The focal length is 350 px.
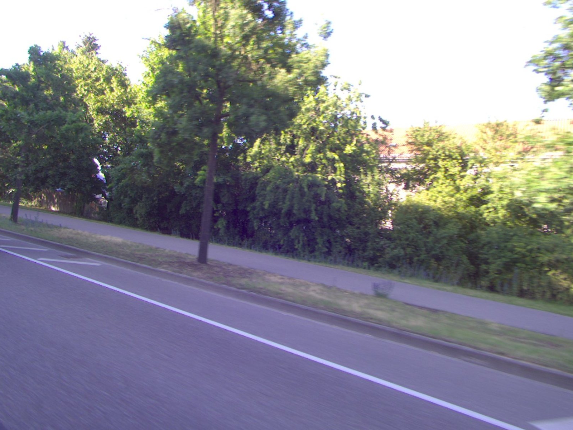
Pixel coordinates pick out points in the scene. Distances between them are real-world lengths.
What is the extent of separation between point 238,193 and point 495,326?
15938 millimetres

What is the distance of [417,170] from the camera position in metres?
18.2

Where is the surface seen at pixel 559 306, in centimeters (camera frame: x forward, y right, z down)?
(1060, 824, 267)

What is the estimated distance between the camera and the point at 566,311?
10060mm

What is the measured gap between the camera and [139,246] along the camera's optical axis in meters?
11.9

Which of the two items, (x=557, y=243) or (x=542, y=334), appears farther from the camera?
(x=557, y=243)

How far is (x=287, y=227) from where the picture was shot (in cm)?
1719

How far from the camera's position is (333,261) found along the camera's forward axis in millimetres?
15299

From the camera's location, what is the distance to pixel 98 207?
29.0 m

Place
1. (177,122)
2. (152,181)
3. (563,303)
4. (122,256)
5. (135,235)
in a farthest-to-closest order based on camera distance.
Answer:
1. (152,181)
2. (135,235)
3. (563,303)
4. (122,256)
5. (177,122)

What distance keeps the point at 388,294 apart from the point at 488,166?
1053 centimetres

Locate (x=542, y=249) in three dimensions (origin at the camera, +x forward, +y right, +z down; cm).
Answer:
(1157, 841, 110)

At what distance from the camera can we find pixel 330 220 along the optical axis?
53.5 ft

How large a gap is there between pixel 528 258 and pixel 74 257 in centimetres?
1437

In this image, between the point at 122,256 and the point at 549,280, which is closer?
the point at 122,256

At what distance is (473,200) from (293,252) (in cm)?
891

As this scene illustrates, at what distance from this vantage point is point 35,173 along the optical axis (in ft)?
73.8

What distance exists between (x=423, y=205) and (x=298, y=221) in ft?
18.4

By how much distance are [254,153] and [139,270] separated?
8494mm

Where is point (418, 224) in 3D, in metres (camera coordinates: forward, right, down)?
(14.46, 5.38, 0.39)

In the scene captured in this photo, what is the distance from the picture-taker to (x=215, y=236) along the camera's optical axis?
67.5 ft

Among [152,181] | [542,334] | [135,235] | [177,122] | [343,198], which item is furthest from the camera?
[152,181]

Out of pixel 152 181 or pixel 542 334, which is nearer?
pixel 542 334
